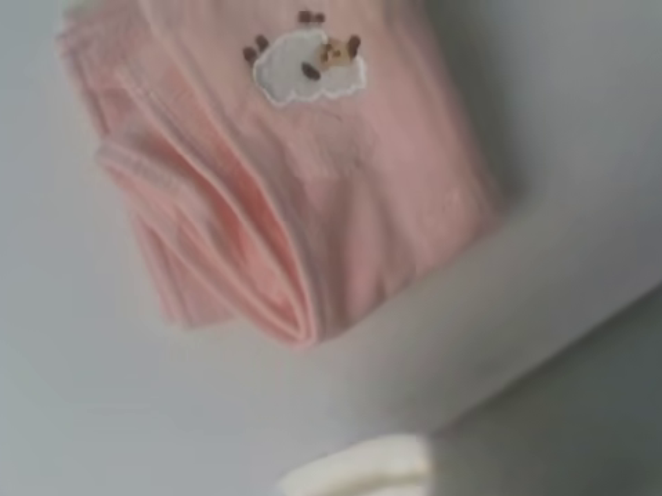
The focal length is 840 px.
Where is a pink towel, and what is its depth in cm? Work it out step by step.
Location: (271, 180)
Opposite edges: (126, 198), (449, 83)
Apparent span = sqrt((449 - 126)^2 + (198 - 83)^2) = 343 px
Physical span: about 11.5 cm
Distance = focal length * physical span / apparent span = 840 * 11.5 / 343 = 28.2 cm
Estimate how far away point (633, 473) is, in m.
0.36
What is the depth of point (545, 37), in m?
0.35
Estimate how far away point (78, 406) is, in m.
0.32
